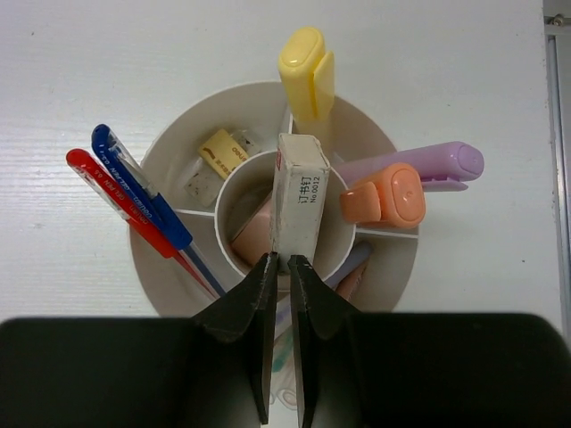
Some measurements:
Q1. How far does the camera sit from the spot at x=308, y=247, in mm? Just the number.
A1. 140

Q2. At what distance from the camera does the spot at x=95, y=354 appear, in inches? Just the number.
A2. 1.3

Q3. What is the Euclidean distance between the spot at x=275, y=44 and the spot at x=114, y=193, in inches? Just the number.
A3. 7.7

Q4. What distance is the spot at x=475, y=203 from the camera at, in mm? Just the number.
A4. 291

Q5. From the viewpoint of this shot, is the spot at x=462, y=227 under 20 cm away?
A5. No

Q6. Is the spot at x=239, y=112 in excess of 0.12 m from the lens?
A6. Yes

